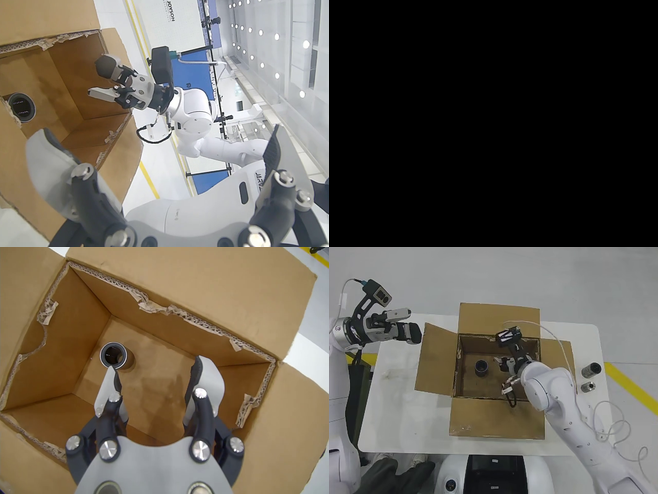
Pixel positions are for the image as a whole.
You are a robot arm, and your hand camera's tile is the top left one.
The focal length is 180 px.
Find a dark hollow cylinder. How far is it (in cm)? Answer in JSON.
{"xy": [22, 106], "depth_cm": 28.6}
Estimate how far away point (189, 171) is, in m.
3.920
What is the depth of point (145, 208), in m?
0.622
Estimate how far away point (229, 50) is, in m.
8.194
